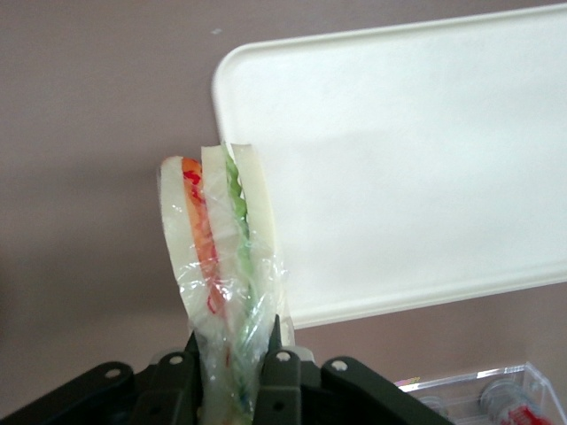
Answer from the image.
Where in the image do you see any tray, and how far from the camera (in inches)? (426,160), 12.7 inches
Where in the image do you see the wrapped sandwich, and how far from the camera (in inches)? (216,239), 5.0 inches
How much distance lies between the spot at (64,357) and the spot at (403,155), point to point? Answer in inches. 15.5 inches
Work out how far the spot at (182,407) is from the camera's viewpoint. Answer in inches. 3.5 inches
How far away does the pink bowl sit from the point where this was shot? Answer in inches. Not in view
